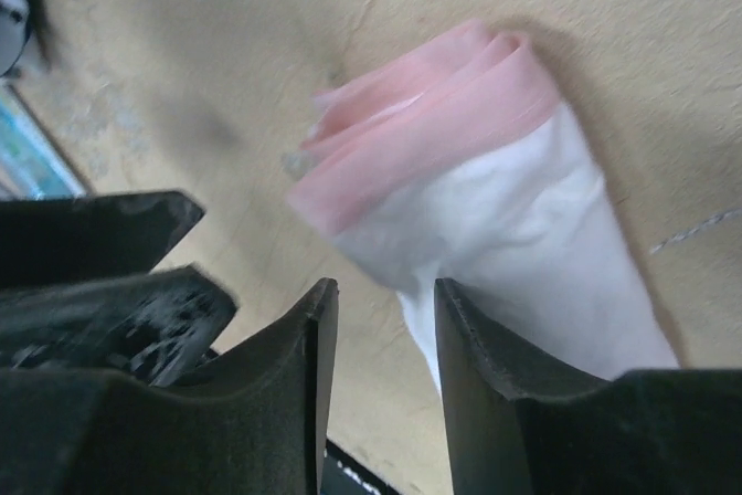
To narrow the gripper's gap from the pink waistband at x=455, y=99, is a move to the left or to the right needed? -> right
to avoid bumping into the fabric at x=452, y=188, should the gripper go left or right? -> left
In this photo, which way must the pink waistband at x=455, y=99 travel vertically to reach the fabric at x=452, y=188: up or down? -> down
